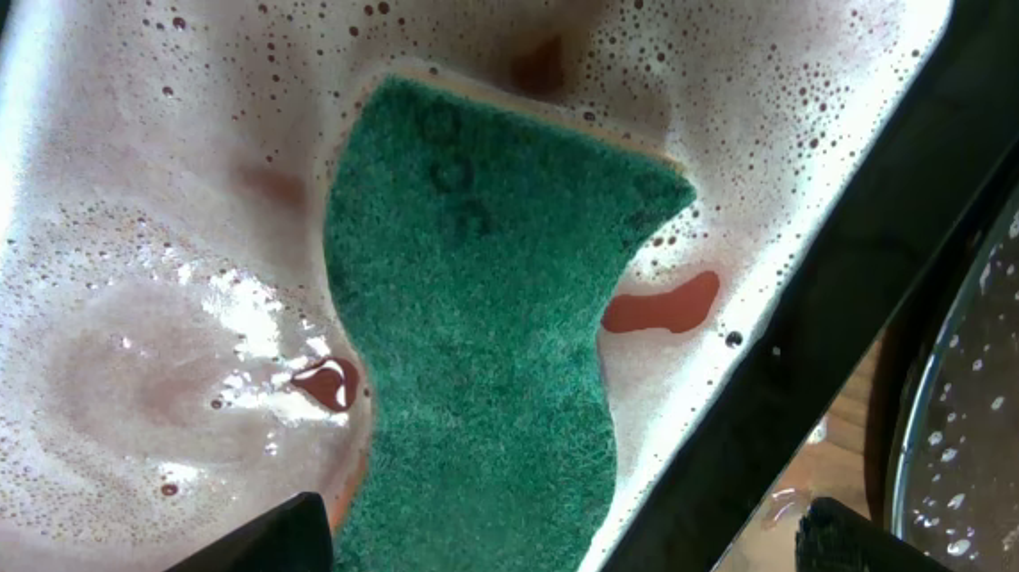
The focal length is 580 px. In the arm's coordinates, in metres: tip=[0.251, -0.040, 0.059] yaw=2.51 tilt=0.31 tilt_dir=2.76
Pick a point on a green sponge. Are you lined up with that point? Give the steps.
Green sponge: pixel (472, 339)
Going straight down, the gripper lands at: (509, 410)
Error right in the image ≈ -0.008 m
Error up in the image ≈ 0.018 m
Image right, in the arm's axes = (cos(yaw), sin(yaw)) = (cos(2.51), sin(2.51)) = (-0.807, 0.590)
Image up, in the arm's axes = (-sin(yaw), cos(yaw)) = (-0.590, -0.807)
Move = error right · image right + error up · image up = -0.008 · (-0.807, 0.590) + 0.018 · (-0.590, -0.807) = (-0.004, -0.019) m
Goal = tip + move = (0.251, -0.040) + (-0.004, -0.019) = (0.247, -0.059) m
Distance to move = √((-0.004)² + (-0.019)²) = 0.019 m
Lined up (within 0.02 m)? 0.019 < 0.02, so yes
